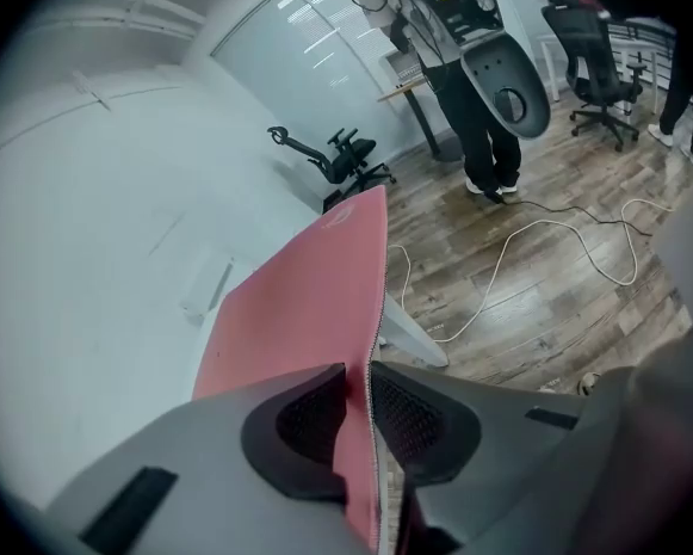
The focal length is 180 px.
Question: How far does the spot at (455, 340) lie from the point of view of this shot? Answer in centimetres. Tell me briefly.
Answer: Roughly 68.2 cm.

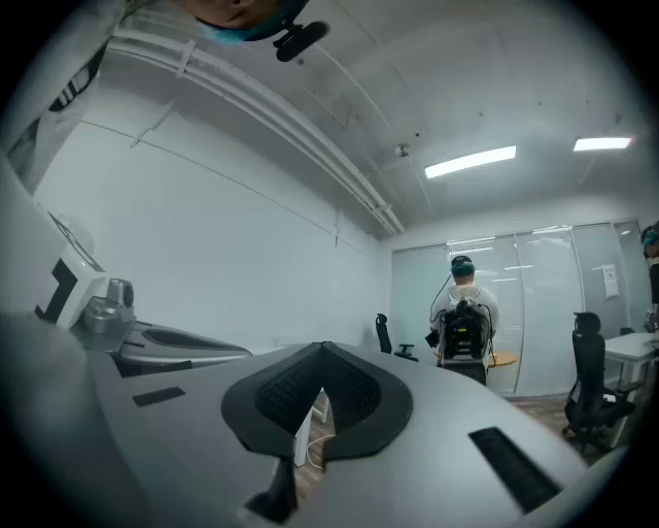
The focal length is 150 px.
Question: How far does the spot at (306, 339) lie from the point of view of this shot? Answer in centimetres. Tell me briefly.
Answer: Roughly 159.6 cm.

